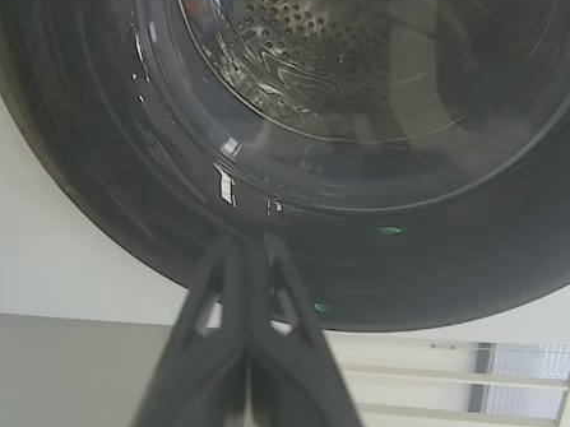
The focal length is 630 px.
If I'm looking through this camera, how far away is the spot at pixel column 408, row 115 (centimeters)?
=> 42.4 cm.
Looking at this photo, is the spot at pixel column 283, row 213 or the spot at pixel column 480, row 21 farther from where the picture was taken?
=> The spot at pixel column 283, row 213.
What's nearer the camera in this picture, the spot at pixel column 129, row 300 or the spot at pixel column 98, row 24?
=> The spot at pixel column 98, row 24.
